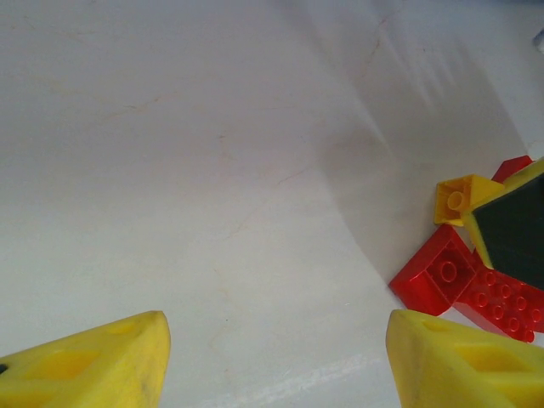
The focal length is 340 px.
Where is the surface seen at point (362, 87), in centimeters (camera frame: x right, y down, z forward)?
(6.5, -8.3, 23.9)

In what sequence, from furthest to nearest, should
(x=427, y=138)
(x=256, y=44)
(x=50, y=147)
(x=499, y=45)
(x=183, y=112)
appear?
(x=499, y=45) > (x=427, y=138) > (x=256, y=44) > (x=183, y=112) > (x=50, y=147)

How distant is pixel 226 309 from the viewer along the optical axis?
0.188m

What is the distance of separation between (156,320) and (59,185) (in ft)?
0.401

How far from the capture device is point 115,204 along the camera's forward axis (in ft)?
0.582

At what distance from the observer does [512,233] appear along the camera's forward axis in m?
0.163

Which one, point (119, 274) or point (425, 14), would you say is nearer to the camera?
point (119, 274)

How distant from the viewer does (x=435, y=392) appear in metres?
0.067

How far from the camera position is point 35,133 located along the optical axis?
17.0cm

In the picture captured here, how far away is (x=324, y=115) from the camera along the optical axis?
22.5 centimetres

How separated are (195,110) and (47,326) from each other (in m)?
0.137

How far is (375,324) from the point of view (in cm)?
21.6

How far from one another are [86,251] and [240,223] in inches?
3.23

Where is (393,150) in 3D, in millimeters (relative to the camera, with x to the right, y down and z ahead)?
(87, -38, 239)

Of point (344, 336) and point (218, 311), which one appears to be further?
point (344, 336)

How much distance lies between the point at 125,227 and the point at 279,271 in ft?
0.296

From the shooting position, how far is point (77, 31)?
18.3cm

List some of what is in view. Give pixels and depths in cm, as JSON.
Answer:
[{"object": "yellow brick", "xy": [459, 197], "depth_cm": 22.7}, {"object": "red brick", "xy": [435, 276], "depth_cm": 21.2}]
